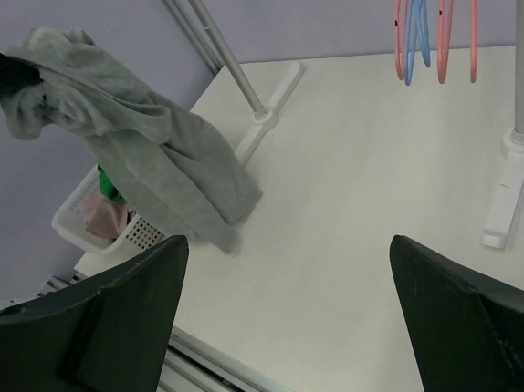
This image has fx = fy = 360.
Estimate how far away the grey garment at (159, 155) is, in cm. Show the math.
Real size ≈ 39.1 cm
Opposite edges: (43, 80), (248, 213)
Size in pixels = √((248 − 43)² + (213 − 80)²) = 244 px
Distance from the camera = focal length × real size / size in pixels = 360 × 39.1 / 244 = 57.7 cm
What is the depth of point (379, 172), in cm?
62.8
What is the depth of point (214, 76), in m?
1.13
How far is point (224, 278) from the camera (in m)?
0.63
